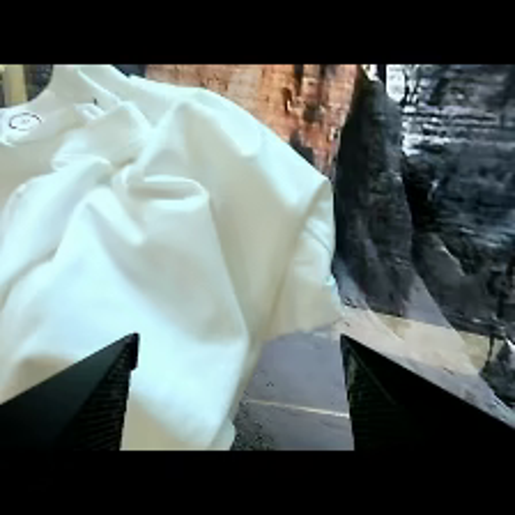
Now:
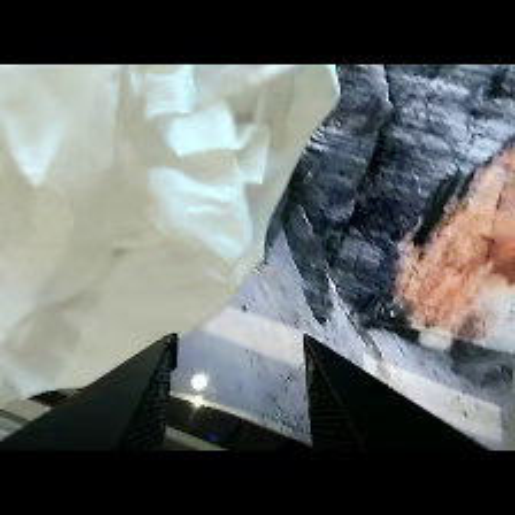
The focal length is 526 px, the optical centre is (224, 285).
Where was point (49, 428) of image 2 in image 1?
on the gripper
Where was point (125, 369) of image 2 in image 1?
on the gripper
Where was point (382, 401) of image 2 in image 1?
on the gripper
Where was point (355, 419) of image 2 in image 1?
on the gripper
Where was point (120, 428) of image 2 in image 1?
on the gripper
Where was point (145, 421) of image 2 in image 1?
on the gripper
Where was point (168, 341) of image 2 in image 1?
on the gripper
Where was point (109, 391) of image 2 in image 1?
on the gripper
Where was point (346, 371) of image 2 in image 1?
on the gripper
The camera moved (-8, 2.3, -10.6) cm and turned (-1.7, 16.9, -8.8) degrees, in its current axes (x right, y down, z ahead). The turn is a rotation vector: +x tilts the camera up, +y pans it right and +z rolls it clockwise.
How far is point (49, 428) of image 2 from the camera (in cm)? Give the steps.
Same point in image 1: it moves with the camera, so can't triangulate
Depth ≈ 10.5 cm
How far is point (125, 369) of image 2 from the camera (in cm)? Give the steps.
Same point in image 1: it moves with the camera, so can't triangulate
Depth ≈ 13.8 cm
